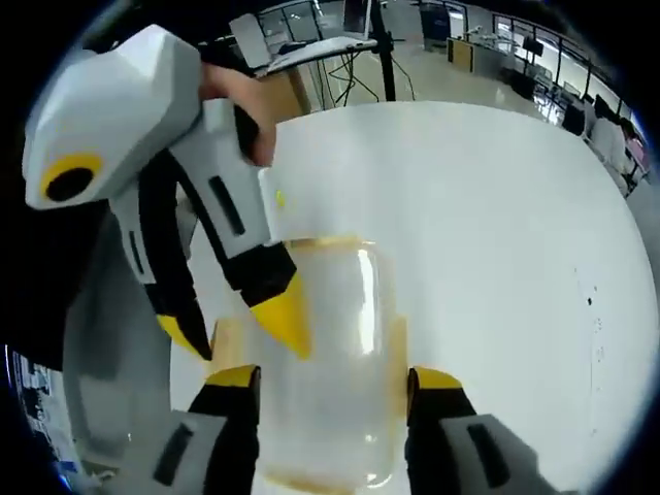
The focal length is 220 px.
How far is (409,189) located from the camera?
254 millimetres

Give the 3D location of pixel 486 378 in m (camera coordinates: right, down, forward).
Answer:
(0.146, 0.107, 0.144)

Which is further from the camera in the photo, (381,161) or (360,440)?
(381,161)

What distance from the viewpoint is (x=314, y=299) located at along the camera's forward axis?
21.8 cm

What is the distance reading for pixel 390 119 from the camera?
0.344 meters

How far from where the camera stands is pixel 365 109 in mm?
378

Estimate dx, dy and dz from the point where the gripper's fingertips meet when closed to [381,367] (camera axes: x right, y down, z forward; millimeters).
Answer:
(33, 37, 48)

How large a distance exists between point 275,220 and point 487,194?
0.285m

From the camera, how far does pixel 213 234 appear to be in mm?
81

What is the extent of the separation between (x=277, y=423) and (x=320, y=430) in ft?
0.142

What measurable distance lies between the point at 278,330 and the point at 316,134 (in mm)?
383

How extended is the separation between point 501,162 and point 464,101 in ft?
8.621

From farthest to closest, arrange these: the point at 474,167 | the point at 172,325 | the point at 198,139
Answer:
the point at 474,167, the point at 172,325, the point at 198,139

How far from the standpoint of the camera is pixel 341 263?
228mm

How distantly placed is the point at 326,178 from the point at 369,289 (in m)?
0.173

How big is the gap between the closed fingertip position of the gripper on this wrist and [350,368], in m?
0.066

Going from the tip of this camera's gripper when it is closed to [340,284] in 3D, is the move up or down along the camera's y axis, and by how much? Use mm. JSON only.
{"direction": "up", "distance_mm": 36}

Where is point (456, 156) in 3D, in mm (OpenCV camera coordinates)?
(196, -171, 269)

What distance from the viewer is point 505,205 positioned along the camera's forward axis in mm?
215

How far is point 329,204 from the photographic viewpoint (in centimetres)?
26.8

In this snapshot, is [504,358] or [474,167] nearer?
[504,358]

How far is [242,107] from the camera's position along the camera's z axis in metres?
0.070

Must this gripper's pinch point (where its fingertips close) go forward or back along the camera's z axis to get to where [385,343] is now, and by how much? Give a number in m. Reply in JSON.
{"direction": "forward", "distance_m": 0.057}

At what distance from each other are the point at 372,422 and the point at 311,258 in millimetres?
180

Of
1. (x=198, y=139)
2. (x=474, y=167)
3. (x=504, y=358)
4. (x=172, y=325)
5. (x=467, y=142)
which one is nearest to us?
(x=198, y=139)

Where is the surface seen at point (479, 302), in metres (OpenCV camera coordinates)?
(0.147, 0.038, 0.178)

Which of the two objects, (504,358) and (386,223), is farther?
(386,223)
